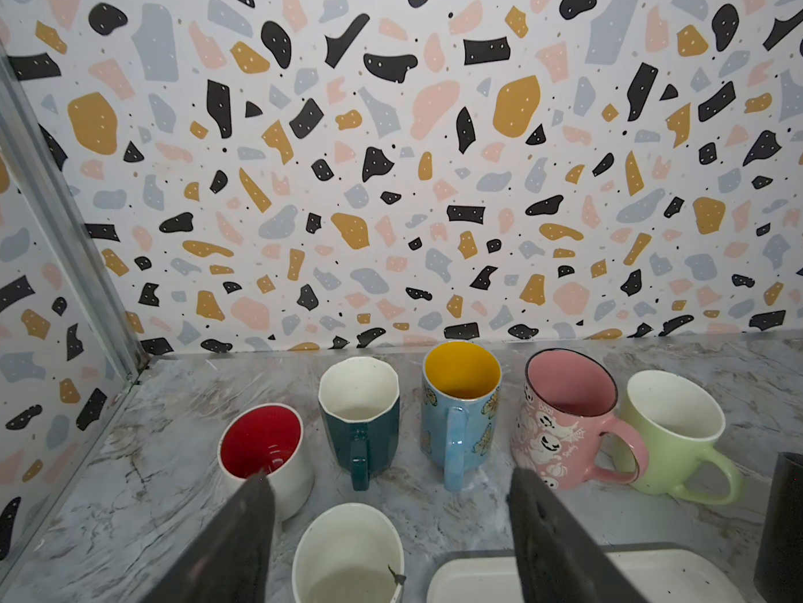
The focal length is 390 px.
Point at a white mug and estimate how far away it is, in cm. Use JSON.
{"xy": [264, 434], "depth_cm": 42.6}
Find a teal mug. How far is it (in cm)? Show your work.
Position in the image: (360, 383)
Edges: (325, 423), (398, 423)
Span in pixels = 398 − 325 = 73 px
Actual span ≈ 7.3 cm
Depth = focal length × actual span ÷ span in pixels = 390 × 7.3 ÷ 73 = 39.0 cm
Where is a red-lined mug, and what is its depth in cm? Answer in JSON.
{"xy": [570, 391], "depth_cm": 42.9}
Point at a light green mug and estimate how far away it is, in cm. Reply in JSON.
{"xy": [670, 410], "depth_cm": 41.8}
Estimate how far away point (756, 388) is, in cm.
52.7
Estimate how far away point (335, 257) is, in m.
0.560
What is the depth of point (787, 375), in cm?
54.3
